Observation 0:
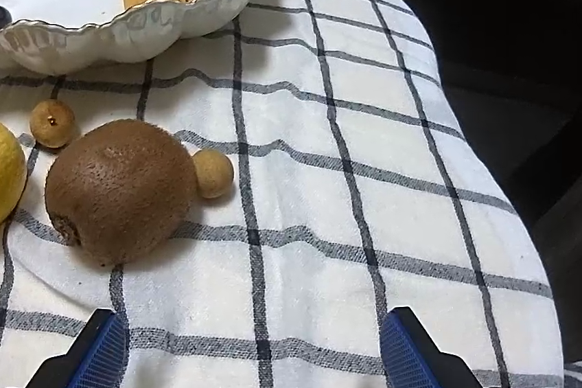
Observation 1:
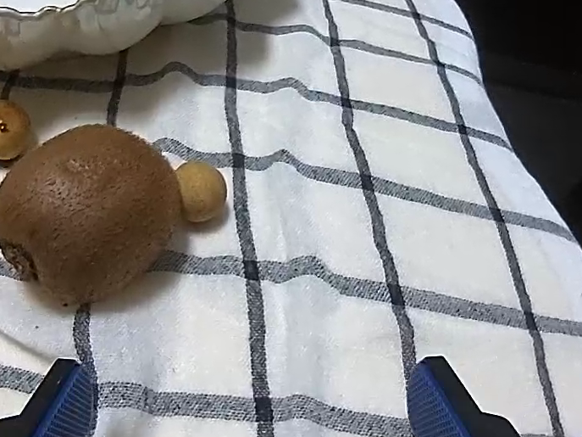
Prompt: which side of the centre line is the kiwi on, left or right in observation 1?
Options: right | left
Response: left

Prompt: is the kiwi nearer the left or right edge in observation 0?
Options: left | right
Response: left

